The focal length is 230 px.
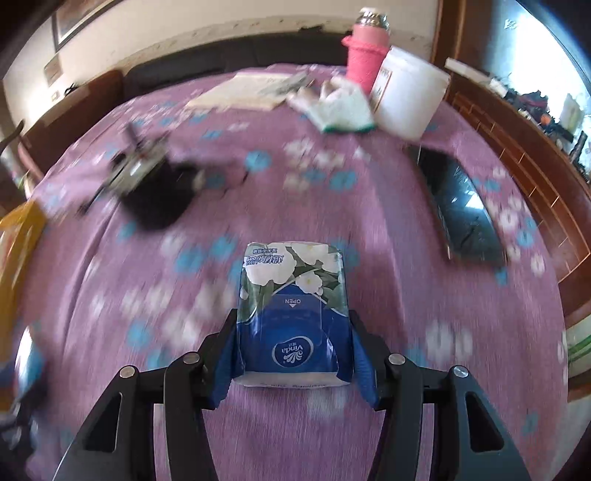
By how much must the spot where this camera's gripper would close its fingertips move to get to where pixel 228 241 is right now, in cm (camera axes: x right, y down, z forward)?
(-4.5, -4.6, 2.4)

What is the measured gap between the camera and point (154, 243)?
0.505ft

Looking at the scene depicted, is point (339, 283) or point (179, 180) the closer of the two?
point (339, 283)

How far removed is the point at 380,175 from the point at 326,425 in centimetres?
19.7

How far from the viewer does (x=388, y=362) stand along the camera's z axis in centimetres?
7.1

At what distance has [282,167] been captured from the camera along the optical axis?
0.637ft

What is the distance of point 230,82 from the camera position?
0.363 meters

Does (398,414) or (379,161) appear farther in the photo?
(379,161)

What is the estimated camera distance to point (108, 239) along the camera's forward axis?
0.159 meters

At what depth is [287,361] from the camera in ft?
0.296

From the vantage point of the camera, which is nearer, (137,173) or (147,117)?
(137,173)

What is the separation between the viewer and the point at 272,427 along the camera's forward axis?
9.2 cm

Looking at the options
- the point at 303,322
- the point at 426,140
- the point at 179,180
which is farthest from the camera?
the point at 426,140

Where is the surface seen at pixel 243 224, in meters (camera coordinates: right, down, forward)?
(-0.035, -0.022, 0.161)

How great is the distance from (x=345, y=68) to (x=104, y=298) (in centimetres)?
60.2

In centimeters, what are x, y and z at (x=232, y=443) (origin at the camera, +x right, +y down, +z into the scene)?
(-3.1, 9.9, 8.6)

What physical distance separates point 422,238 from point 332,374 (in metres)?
0.122

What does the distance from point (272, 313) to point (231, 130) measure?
23.7 cm

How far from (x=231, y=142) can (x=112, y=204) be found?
14.9 centimetres

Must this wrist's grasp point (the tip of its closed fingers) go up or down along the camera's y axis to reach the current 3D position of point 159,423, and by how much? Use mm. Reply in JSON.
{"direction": "down", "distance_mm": 61}

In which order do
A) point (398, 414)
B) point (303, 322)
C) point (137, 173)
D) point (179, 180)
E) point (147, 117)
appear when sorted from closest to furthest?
1. point (398, 414)
2. point (303, 322)
3. point (137, 173)
4. point (179, 180)
5. point (147, 117)

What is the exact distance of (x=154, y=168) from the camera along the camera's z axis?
0.127 meters

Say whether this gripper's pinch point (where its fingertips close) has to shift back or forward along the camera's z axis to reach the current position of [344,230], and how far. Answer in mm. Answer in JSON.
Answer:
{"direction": "forward", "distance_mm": 27}

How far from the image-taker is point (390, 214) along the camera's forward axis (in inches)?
6.39

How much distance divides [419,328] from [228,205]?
0.532 feet

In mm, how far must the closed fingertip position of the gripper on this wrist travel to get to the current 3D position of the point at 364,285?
47

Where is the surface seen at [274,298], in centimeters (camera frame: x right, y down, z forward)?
(-0.8, 2.0, 10.3)
